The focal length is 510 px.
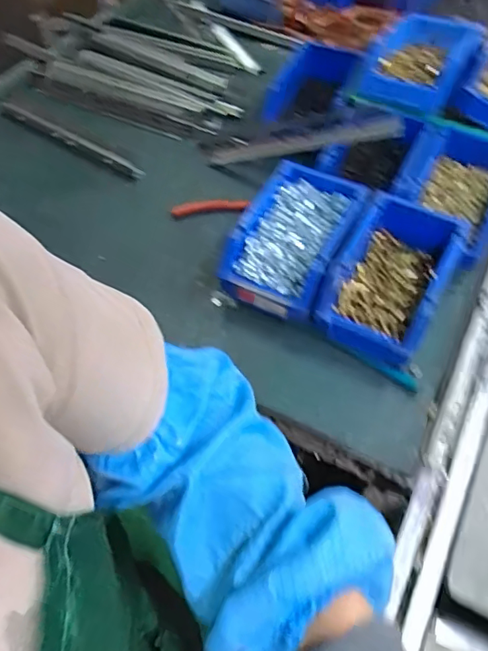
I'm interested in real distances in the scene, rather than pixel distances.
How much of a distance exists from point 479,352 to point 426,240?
0.13m

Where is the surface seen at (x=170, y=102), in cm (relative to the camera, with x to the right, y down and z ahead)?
(-10.8, -32.7, 75.5)

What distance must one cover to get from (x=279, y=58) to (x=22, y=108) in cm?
41.8

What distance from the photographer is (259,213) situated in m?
0.55

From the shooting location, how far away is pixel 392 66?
0.67 metres

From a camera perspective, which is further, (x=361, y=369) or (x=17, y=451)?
(x=361, y=369)

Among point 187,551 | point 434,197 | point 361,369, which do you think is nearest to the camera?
point 187,551

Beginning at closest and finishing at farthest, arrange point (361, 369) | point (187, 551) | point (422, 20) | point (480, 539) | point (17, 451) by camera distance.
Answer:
point (17, 451) → point (187, 551) → point (480, 539) → point (361, 369) → point (422, 20)

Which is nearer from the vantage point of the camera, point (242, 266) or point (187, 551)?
point (187, 551)

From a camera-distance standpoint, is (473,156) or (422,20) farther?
(422,20)

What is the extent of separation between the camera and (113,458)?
305 millimetres

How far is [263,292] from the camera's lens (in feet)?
1.67

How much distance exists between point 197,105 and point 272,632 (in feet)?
2.29

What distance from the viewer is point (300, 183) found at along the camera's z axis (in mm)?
572

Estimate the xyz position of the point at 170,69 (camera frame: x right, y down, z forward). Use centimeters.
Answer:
(-11.5, -39.9, 80.3)

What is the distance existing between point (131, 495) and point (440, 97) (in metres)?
0.59

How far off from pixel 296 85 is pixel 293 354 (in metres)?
0.49

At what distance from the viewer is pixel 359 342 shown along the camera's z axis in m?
0.48

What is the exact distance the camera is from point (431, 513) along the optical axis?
438 millimetres

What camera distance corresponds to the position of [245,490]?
0.28m

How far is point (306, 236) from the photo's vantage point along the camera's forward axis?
1.776ft

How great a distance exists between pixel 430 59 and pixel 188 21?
1.616 feet

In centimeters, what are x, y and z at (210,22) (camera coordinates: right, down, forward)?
(-6.0, -54.8, 92.6)
